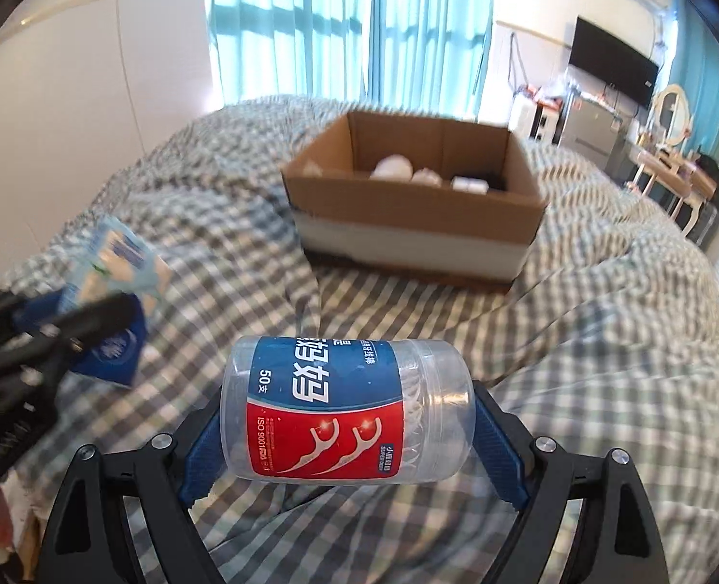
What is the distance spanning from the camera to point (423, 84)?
185.9 cm

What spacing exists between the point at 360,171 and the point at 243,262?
0.238 m

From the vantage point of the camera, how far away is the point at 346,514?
123 millimetres

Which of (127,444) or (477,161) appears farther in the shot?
(477,161)

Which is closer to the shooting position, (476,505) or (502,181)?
(476,505)

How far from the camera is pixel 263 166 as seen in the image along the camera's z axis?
0.337 m

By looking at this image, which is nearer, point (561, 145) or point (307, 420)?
point (307, 420)

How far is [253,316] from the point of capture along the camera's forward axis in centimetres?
20.5

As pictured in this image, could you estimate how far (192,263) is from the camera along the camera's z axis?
191 mm

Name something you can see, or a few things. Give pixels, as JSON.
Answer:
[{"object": "clear floss-pick jar", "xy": [345, 410]}]

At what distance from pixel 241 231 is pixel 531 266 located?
0.953ft

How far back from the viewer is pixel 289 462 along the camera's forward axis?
3.22 inches

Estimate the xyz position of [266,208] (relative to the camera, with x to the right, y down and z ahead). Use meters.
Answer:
(-0.093, -0.085, 0.284)

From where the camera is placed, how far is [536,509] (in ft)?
0.147

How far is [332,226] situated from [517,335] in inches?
7.16

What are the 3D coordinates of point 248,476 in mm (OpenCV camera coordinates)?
(-39, 65, 85)

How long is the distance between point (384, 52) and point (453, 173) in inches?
85.46

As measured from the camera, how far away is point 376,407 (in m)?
0.088
